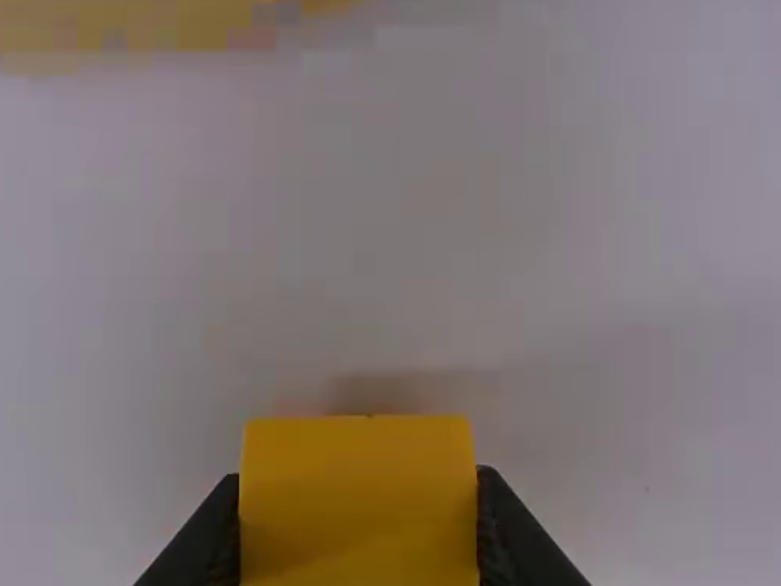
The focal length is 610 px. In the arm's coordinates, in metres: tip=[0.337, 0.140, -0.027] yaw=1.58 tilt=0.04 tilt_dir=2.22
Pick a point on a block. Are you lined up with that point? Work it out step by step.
Block: pixel (360, 524)
Going straight down, the gripper lands at: (357, 505)
Error right in the image ≈ 0.000 m
Error up in the image ≈ 0.010 m, after correcting for the viewing angle (in raw pixels, the point is below the landing spot)
Image right, in the arm's axes = (cos(yaw), sin(yaw)) = (cos(1.58), sin(1.58)) = (-0.009, 1.000)
Image up, in the arm's axes = (-sin(yaw), cos(yaw)) = (-1.000, -0.009)
Move = error right × image right + error up × image up = 0.000 × (-0.009, 1.000) + 0.010 × (-1.000, -0.009) = (-0.010, 0.000) m
New position = tip + move = (0.337, 0.140) + (-0.010, 0.000) = (0.327, 0.140) m
Distance to move = √((-0.010)² + 0.000²) = 0.010 m
Lined up (within 0.02 m)? 0.010 < 0.02, so yes
